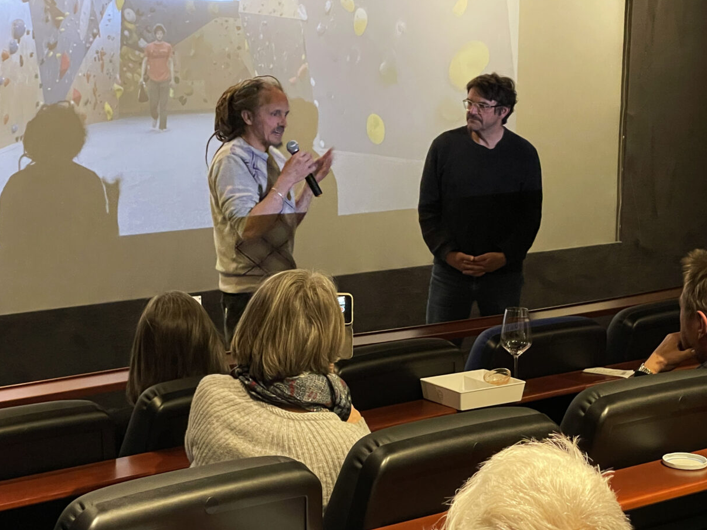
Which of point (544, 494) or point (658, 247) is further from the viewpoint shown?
point (658, 247)

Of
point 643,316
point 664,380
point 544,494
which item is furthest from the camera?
point 643,316

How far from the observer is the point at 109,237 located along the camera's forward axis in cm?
333

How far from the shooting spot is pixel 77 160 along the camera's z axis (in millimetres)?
3207

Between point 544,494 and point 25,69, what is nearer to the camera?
point 544,494

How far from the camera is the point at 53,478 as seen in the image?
2.19 m

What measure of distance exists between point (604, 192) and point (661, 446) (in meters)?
3.03

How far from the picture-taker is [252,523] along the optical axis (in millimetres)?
1466

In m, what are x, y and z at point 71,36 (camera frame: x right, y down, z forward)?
(-1.06, -0.86, 3.17)

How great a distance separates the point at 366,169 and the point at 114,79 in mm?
1261

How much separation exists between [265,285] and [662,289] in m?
3.62

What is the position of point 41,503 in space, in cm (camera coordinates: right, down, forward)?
(-86, 66, 234)

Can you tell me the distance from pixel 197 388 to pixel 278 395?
8.4 inches

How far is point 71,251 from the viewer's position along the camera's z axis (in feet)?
10.7

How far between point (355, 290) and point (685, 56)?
2.53 metres

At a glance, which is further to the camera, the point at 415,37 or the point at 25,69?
the point at 415,37

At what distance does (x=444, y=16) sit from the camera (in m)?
4.15

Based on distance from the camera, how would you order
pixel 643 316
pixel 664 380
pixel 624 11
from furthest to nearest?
1. pixel 624 11
2. pixel 643 316
3. pixel 664 380

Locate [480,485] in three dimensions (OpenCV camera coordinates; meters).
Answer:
(0.14, 0.25, 0.94)

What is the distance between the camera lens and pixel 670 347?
2963mm

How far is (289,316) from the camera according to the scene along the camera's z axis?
82.7 inches

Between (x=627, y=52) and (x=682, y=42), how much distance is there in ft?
1.38

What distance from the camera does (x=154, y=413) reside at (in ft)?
7.76
